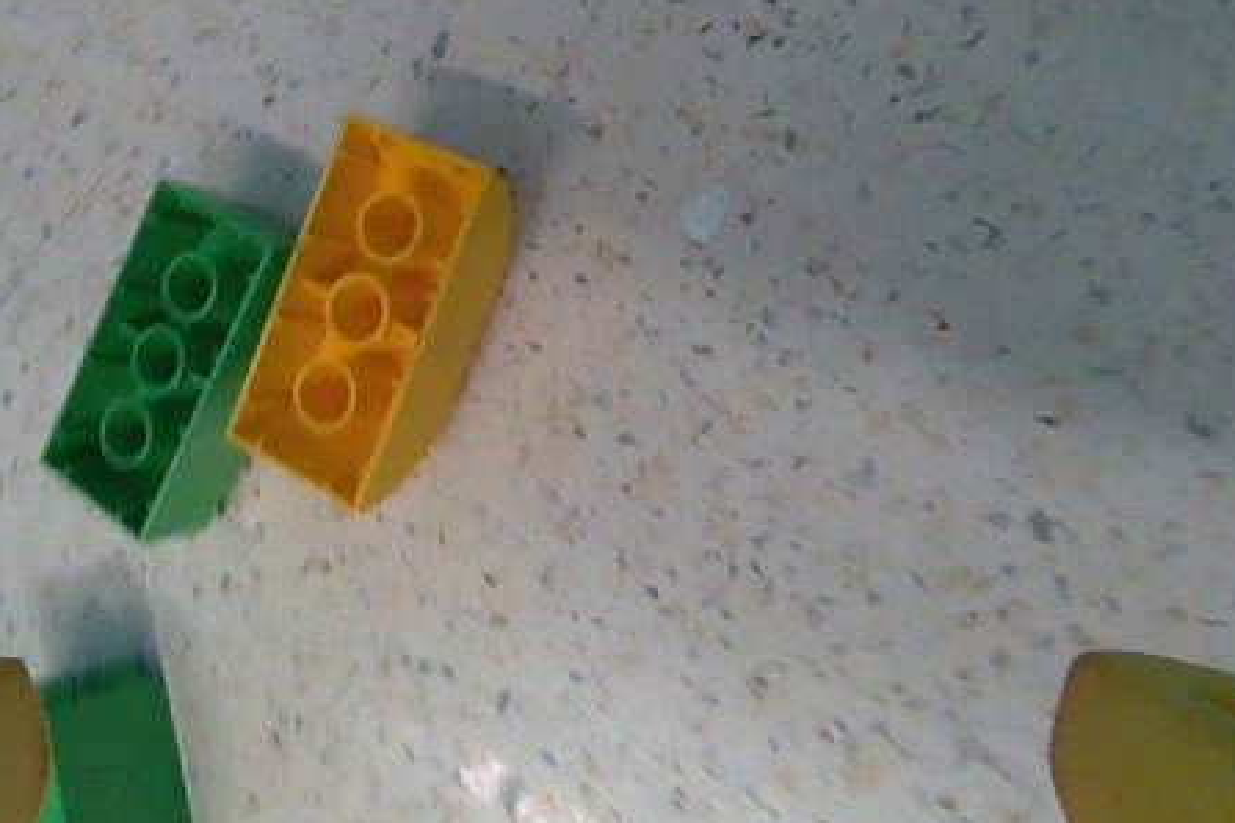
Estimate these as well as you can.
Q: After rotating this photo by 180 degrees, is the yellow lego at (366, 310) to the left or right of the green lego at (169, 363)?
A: left
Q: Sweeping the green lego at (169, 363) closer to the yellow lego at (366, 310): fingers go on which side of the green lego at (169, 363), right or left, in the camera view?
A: left
